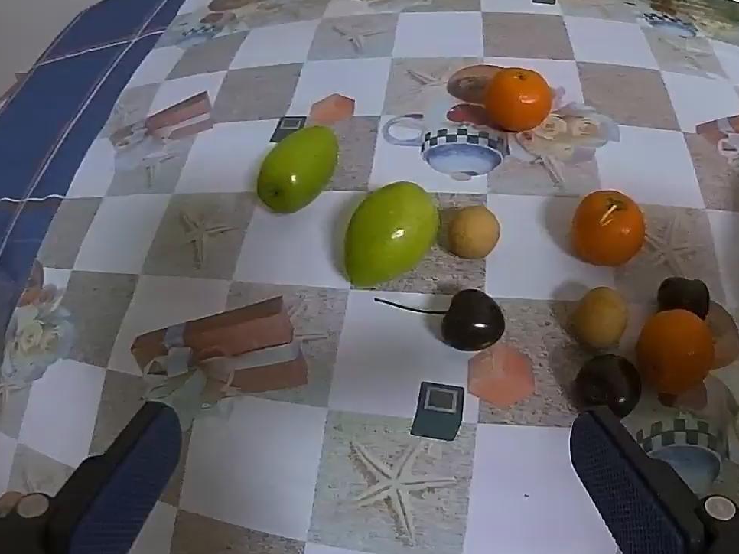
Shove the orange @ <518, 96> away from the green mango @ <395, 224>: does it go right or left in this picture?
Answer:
Right.
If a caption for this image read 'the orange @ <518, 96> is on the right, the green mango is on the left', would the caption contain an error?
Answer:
No.
